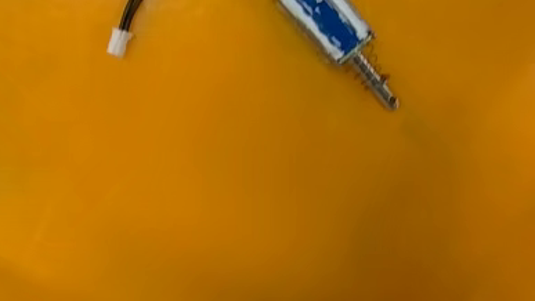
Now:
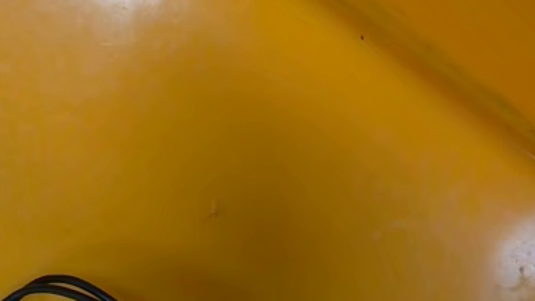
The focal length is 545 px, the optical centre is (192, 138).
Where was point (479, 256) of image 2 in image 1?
out of view
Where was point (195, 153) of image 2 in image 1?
out of view
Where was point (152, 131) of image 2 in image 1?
out of view
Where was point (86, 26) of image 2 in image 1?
out of view
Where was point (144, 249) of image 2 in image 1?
out of view
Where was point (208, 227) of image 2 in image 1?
out of view
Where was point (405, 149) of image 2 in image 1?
out of view
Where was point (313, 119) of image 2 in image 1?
out of view
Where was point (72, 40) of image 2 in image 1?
out of view
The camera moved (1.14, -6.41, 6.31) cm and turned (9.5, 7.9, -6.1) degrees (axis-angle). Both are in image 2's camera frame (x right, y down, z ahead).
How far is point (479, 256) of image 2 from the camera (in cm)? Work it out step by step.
In image 1: out of view, so can't triangulate
Estimated depth: about 11.9 cm
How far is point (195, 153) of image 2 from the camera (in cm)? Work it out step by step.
In image 1: out of view, so can't triangulate
Estimated depth: about 11.1 cm
